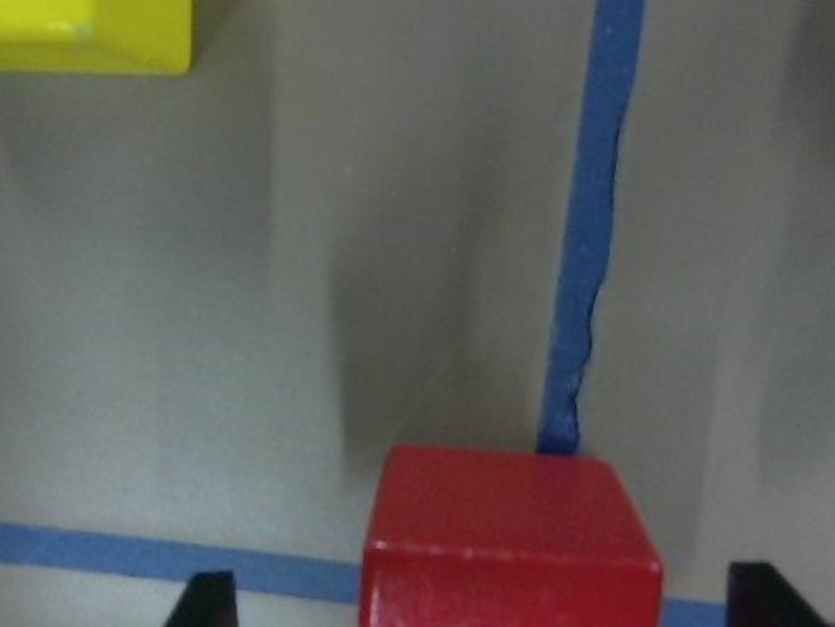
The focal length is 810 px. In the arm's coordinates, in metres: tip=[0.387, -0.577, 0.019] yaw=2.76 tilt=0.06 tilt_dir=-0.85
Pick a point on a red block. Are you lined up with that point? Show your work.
Red block: at (507, 582)
Going straight down, the gripper lands at: (476, 584)
Error right in the picture ≈ 0.005 m
Error up in the picture ≈ 0.013 m
Picture right, in the arm's axes = (cos(yaw), sin(yaw)) = (cos(2.76), sin(2.76)) = (-0.928, 0.372)
Picture up, in the arm's axes = (-sin(yaw), cos(yaw)) = (-0.372, -0.928)
Move = error right × picture right + error up × picture up = 0.005 × (-0.928, 0.372) + 0.013 × (-0.372, -0.928) = (-0.009, -0.010) m
Target = tip + move = (0.387, -0.577) + (-0.009, -0.010) = (0.378, -0.587) m
Distance to move = √((-0.009)² + (-0.010)²) = 0.013 m
Lined up (within 0.02 m)? 0.013 < 0.02, so yes
